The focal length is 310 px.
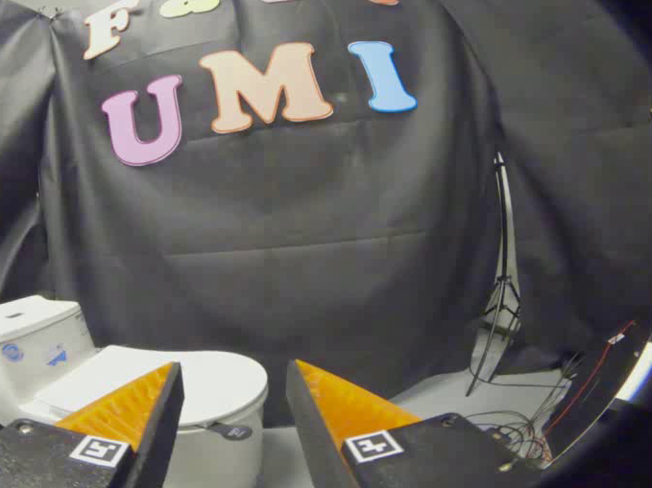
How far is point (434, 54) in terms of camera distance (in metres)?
0.837

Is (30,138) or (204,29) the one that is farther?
(204,29)

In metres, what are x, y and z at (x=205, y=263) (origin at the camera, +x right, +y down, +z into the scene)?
(-0.325, 0.063, 0.795)

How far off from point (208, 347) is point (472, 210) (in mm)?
919

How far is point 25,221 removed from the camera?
23.92 inches

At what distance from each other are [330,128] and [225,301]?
0.626m

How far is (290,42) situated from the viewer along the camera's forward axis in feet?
2.620

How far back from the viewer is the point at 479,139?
876mm

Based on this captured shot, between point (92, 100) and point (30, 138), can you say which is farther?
point (92, 100)

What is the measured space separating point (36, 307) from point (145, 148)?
2.025ft

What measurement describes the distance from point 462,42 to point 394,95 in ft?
1.668

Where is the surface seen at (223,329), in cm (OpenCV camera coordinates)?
(-27.5, 28.0, 80.5)

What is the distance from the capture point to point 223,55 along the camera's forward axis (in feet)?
2.544

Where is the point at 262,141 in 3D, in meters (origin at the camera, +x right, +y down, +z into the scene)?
(-0.165, -0.326, 0.801)

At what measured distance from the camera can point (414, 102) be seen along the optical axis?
32.92 inches

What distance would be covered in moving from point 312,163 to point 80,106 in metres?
0.867

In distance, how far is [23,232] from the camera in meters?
0.592

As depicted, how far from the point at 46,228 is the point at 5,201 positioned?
188 mm

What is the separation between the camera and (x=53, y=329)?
38.4 centimetres

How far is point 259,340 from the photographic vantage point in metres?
0.816
